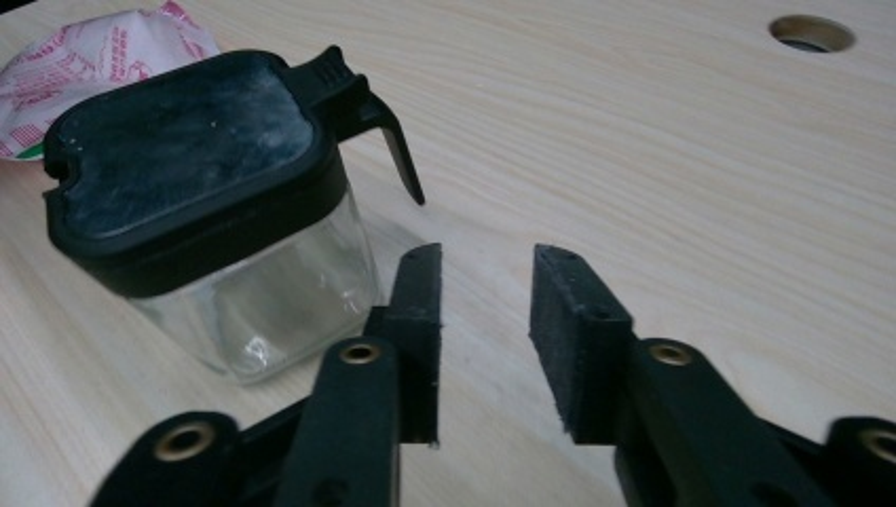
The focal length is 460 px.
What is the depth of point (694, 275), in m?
0.193
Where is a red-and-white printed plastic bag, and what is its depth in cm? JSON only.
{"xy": [106, 51], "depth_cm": 24.4}
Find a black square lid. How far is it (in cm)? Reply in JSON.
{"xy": [195, 163], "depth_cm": 11.9}
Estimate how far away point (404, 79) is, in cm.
29.4
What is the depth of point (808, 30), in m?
0.311
